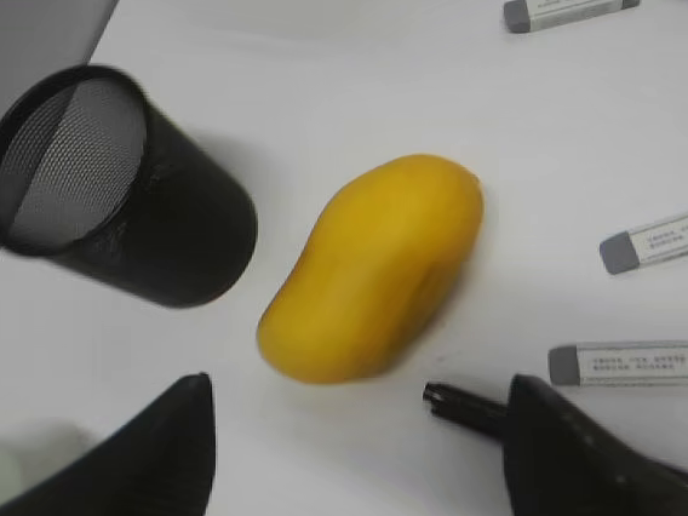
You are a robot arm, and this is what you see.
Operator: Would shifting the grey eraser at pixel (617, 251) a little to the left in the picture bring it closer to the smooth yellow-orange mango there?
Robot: Yes.
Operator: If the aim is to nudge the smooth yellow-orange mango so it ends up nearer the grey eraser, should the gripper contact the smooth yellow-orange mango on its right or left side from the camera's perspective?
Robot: Left.
